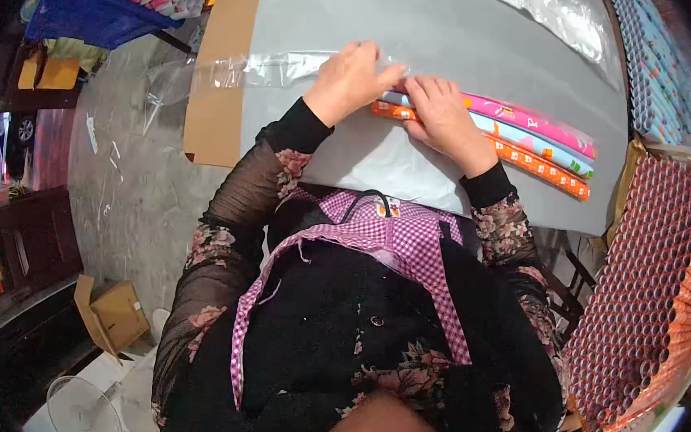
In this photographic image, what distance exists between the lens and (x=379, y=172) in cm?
39.4

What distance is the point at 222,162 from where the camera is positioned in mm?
413

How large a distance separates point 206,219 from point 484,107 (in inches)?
16.76

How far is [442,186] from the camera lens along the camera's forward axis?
1.276 ft

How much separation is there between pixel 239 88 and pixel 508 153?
468 millimetres

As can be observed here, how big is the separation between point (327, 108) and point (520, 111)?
31.3cm

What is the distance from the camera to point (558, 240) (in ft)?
2.562

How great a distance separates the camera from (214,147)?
406mm

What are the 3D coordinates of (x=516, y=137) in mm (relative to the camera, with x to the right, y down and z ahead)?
(279, -128, 327)

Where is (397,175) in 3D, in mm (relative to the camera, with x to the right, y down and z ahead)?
(83, -64, 393)

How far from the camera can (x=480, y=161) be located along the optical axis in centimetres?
29.2

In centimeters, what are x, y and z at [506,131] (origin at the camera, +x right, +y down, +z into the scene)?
(25.6, -13.5, 32.6)

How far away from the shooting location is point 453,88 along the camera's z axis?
302mm

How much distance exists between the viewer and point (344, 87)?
0.258 meters

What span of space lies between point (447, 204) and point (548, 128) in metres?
0.239

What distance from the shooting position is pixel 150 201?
3.235 ft
